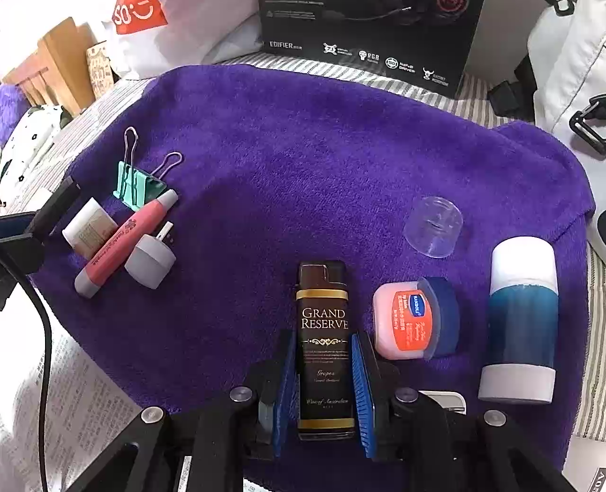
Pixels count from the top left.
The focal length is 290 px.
Estimate the camera's range to the glossy brown lighter seen at (324, 350).
A: 11 cm
B: 63 cm
C: 20 cm
D: 36 cm
A
Checking: how far is the glossy brown lighter seen at (324, 350) from the surface at (365, 142)?
A: 13 cm
B: 3 cm
C: 6 cm
A
Let me check the distance from the towel seen at (318, 170) to the pink jar seen at (405, 326).
A: 11 cm
B: 21 cm
A
What's the distance to the towel seen at (318, 170) from the camera position?
A: 72 cm
B: 36 cm
C: 18 cm
C
